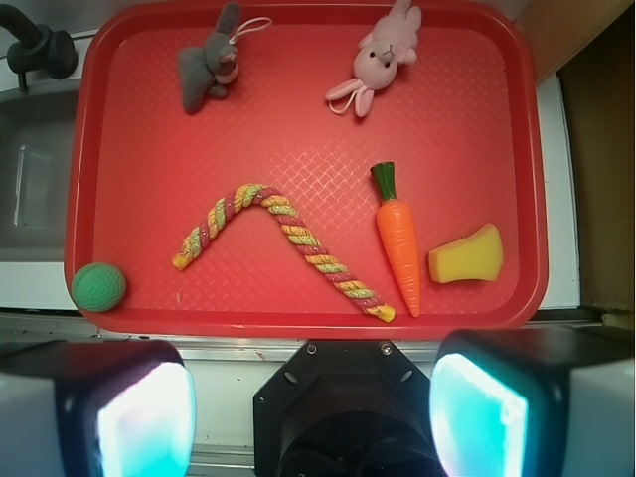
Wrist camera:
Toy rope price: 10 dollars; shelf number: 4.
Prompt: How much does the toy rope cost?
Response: 10 dollars

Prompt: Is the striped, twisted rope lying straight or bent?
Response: Bent

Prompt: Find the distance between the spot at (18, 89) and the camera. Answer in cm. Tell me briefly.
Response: The depth of the spot at (18, 89) is 31.2 centimeters.

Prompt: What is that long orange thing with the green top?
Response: A carrot, likely a toy

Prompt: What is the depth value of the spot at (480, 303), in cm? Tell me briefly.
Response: From where the picture was taken, the spot at (480, 303) is about 28.9 centimeters away.

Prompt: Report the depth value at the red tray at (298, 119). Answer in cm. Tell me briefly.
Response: The camera sees the red tray at (298, 119) at a depth of 30.3 centimeters.

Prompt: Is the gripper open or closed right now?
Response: The gripper is open.

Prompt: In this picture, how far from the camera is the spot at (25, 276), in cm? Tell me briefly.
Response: In camera coordinates, the spot at (25, 276) has a depth of 29.8 centimeters.

